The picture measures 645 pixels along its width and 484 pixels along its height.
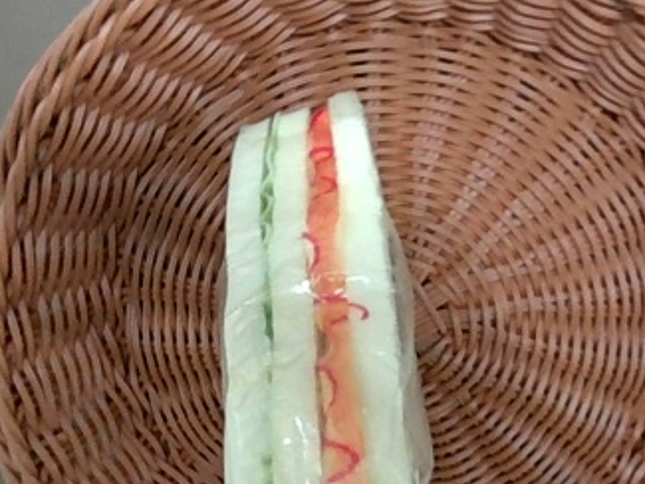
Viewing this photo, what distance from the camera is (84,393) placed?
11.76 inches

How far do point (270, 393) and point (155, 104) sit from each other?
0.414 ft

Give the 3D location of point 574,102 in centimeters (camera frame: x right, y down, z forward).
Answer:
(9.3, -5.1, 27.9)

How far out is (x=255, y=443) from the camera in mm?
201

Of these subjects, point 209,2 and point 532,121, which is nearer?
point 209,2

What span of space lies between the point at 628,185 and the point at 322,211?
0.396ft

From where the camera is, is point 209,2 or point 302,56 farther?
point 302,56

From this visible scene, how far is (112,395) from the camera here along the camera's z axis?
30.7 centimetres

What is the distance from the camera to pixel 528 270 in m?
0.283

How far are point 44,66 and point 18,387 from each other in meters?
0.112

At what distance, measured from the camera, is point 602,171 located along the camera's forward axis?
279 millimetres

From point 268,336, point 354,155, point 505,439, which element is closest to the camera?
point 268,336

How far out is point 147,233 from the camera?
0.995 ft

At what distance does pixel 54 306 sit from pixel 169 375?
5.3 cm

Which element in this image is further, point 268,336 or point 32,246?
point 32,246

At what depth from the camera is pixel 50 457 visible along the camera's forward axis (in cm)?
28.3

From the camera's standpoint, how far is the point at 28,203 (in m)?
0.267

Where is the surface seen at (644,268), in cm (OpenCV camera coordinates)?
(12.1, 1.0, 28.2)

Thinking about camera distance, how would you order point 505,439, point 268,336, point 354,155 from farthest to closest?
point 505,439
point 354,155
point 268,336

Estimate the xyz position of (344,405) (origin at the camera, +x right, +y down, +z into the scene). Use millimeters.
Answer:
(6, 43, 202)

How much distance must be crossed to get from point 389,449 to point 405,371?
0.024 metres

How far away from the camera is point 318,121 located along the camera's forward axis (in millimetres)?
263

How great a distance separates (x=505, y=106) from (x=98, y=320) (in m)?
0.176
